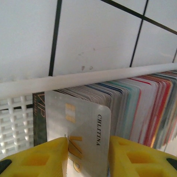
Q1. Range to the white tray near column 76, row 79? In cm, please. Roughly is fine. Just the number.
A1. 9

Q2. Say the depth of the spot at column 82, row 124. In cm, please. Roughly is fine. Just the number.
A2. 8

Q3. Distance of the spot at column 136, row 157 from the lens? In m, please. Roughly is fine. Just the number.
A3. 0.07

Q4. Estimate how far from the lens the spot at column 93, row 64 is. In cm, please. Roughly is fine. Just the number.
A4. 15

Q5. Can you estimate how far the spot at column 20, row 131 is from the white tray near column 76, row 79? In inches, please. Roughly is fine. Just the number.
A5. 3

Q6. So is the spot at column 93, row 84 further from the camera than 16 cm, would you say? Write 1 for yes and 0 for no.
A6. 0

